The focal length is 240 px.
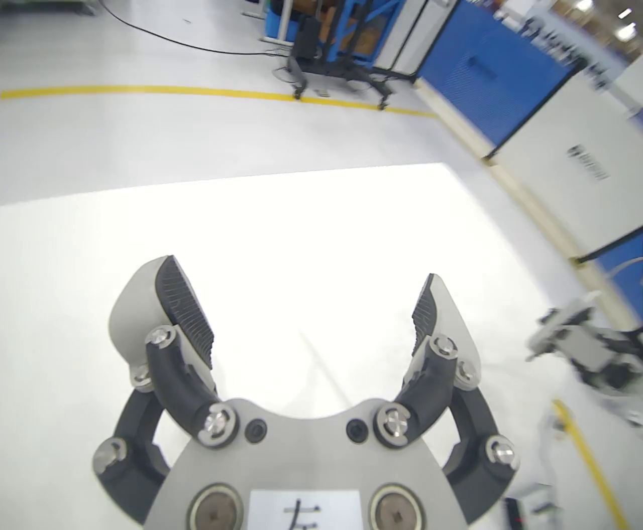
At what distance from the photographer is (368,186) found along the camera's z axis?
19.90 inches

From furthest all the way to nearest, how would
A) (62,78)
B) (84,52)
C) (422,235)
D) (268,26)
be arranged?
(268,26), (84,52), (62,78), (422,235)

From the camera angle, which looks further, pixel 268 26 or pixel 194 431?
pixel 268 26

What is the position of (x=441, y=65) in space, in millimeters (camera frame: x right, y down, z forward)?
(1492, -2302, 2627)

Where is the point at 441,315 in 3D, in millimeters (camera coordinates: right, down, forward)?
(52, 21, 96)

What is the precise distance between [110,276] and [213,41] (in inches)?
110.62

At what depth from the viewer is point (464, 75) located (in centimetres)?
246.8

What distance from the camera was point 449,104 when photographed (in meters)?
2.697

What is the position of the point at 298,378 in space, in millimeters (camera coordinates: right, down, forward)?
(-17, 136, 287)

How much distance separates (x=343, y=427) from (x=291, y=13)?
349.5cm

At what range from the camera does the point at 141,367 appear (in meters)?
0.082

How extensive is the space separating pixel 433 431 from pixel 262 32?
3.611 meters

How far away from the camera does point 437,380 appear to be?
0.074 meters

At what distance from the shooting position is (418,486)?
0.051 meters

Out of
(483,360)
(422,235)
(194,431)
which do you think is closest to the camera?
(194,431)

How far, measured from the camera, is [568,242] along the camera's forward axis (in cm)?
217.6

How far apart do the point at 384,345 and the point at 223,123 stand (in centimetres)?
173.2

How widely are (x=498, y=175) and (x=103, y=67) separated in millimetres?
3576

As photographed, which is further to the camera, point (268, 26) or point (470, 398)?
point (268, 26)

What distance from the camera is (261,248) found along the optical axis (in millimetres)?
353

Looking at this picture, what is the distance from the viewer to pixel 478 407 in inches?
3.00

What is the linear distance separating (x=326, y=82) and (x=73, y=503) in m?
2.975

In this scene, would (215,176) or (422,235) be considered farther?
(215,176)
